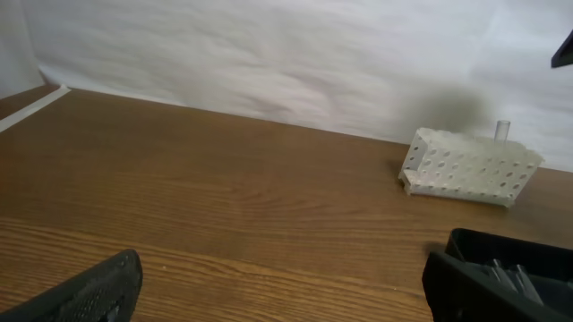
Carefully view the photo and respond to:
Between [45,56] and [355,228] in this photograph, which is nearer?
[355,228]

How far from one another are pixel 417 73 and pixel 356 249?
0.391 metres

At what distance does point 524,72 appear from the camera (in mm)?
540

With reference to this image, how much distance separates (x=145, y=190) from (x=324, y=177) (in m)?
0.265

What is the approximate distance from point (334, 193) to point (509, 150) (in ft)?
0.916

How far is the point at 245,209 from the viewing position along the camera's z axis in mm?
376

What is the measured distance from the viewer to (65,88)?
2.080 ft

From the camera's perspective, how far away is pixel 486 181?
1.476ft

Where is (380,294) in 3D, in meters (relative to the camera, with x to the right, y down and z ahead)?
(0.100, 0.135, 0.293)

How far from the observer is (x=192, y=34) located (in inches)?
22.04

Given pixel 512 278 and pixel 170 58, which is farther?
pixel 170 58

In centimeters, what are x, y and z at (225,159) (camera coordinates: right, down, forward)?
(-9.2, -0.4, 47.3)

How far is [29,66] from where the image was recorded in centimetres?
61.0

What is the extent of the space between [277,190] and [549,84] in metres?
0.562

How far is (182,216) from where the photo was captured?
348 mm

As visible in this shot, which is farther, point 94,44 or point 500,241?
point 94,44

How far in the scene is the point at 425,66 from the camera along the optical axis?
1.811 feet
